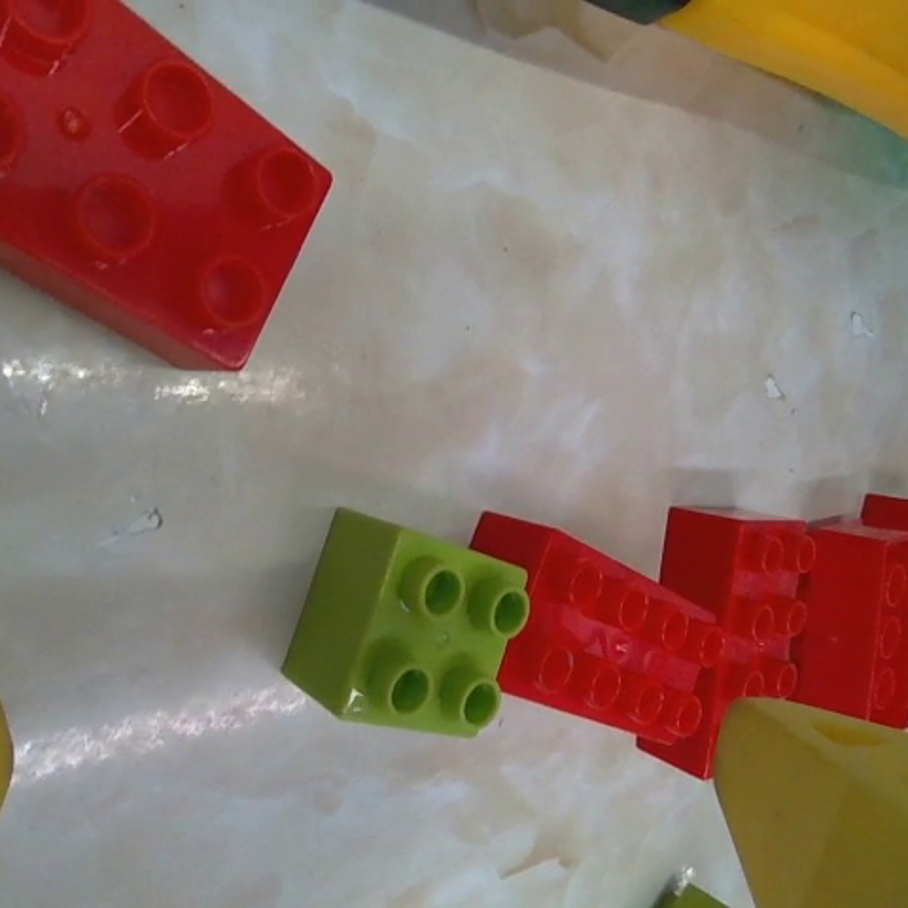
### If a cloth were dragged sideways across the view toward the right, which would be the final one it met, the square lime brick at (409, 623) or the larger red lego at (610, 651)?
[A] the square lime brick [B] the larger red lego
[B]

### Claim one: the larger red lego at (610, 651) sits left of the square lime brick at (409, 623). Claim two: the larger red lego at (610, 651) sits right of the square lime brick at (409, 623). Which claim is true, the first claim or the second claim?
[A] the second claim [B] the first claim
[A]

